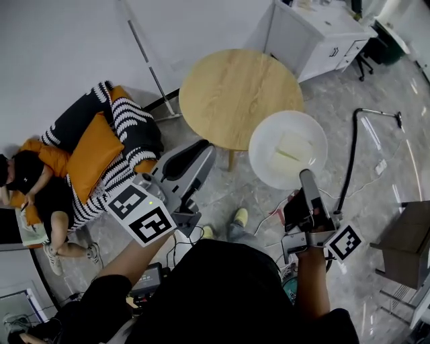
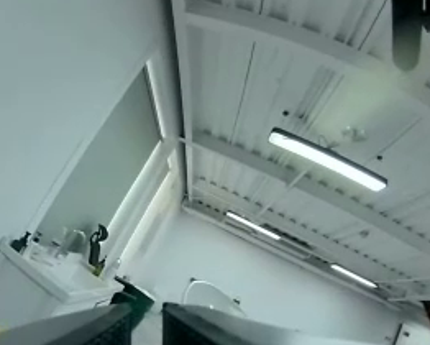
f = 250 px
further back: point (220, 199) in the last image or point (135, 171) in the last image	Point (220, 199) in the last image
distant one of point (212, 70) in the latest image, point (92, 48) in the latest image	Point (212, 70) in the latest image
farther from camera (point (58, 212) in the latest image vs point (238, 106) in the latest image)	Point (238, 106) in the latest image
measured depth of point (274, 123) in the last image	8 feet
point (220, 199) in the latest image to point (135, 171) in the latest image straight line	7 feet
